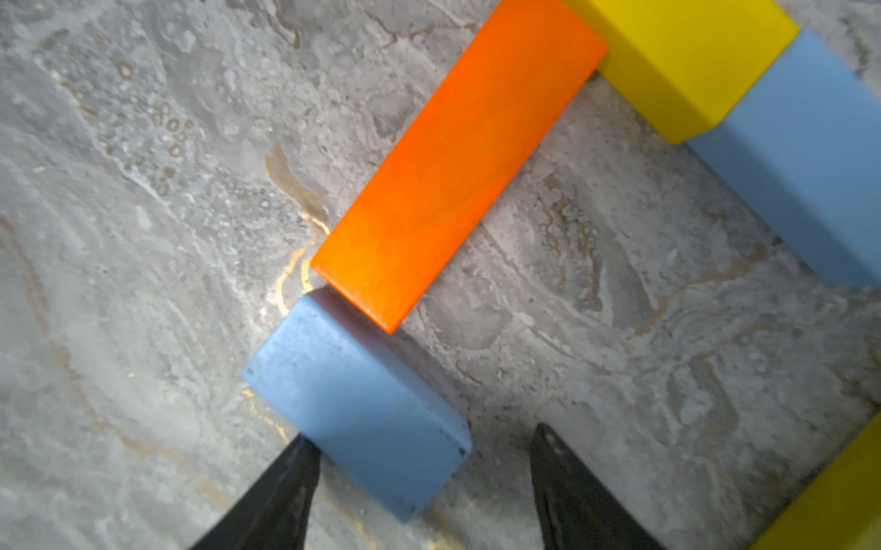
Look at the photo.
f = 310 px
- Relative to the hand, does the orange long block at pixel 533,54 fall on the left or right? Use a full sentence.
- Horizontally, the orange long block at pixel 533,54 is offset from the gripper to the right.
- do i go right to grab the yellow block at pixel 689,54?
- Yep
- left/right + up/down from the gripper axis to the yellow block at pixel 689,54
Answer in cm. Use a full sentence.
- The sideways and vertical offset from the gripper's axis to the yellow block at pixel 689,54 is 6 cm right and 10 cm up.
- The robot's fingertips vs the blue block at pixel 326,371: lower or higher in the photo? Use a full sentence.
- In the photo, the robot's fingertips appear lower than the blue block at pixel 326,371.
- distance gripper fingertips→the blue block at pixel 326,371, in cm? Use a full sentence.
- The separation between the fingertips and the blue block at pixel 326,371 measures 4 cm.
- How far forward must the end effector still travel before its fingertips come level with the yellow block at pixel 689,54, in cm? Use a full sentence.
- Along the gripper's pointing direction, the yellow block at pixel 689,54 lies ahead of the fingertips by 3 cm.
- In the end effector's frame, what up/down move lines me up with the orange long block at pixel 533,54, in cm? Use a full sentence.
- The gripper's vertical error to the orange long block at pixel 533,54, expressed in its own frame, is 10 cm up.
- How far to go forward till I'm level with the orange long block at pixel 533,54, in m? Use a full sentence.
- Only counting the approach direction, the orange long block at pixel 533,54 is forward of the fingertip plane by 0.03 m.
